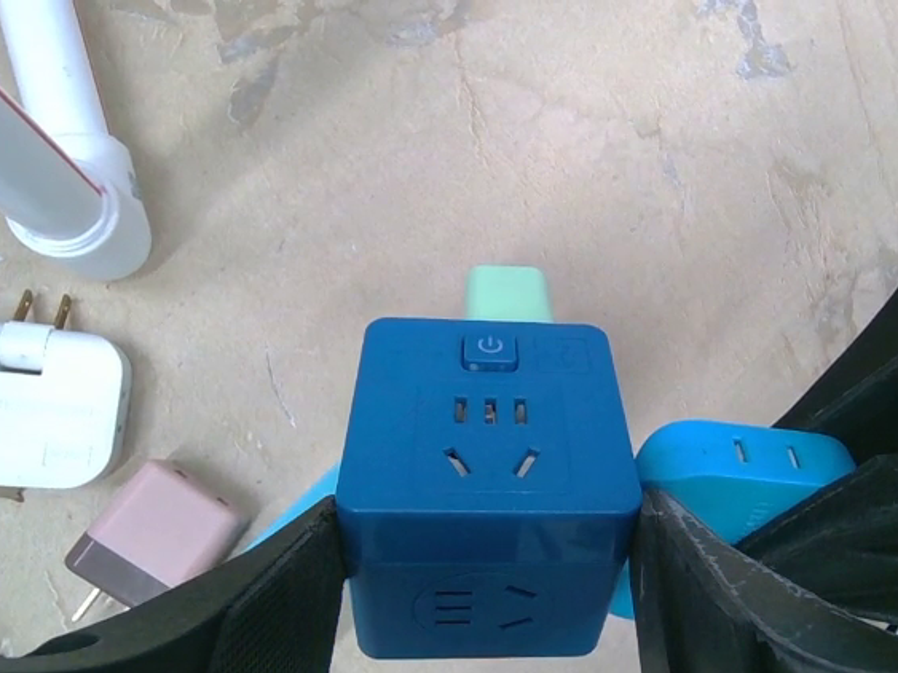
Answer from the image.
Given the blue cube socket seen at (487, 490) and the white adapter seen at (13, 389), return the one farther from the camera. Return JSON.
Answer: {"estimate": "white adapter"}
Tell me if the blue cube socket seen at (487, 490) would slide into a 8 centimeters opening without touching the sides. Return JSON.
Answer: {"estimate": true}
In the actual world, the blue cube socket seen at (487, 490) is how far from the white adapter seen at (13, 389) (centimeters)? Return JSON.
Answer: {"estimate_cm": 20.2}
